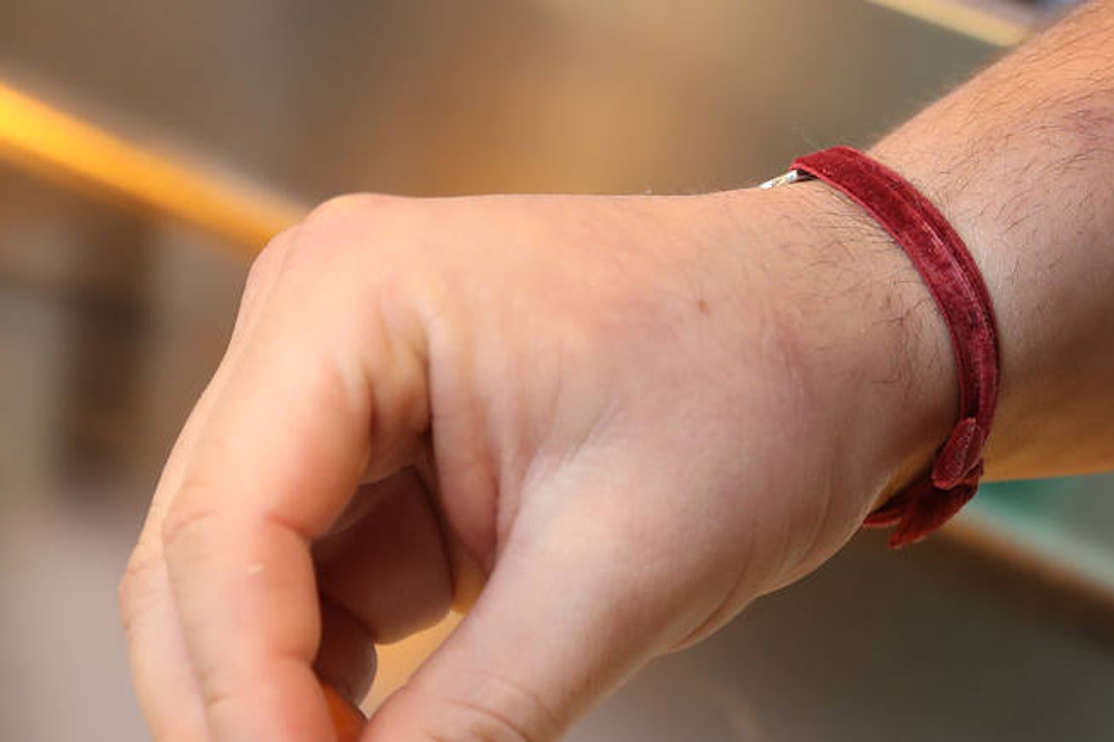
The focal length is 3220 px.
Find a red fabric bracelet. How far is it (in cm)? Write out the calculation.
Location: (961, 322)
Opposite edges: (881, 162), (961, 504)
Apparent span = √((961 − 881)² + (504 − 162)²) = 351 px
Physical span ≈ 6.8 cm
Depth = focal length × physical span ÷ apparent span = 3220 × 6.8 ÷ 351 = 62.4 cm
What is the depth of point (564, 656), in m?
0.562
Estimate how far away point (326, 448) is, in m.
0.558
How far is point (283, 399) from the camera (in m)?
0.558
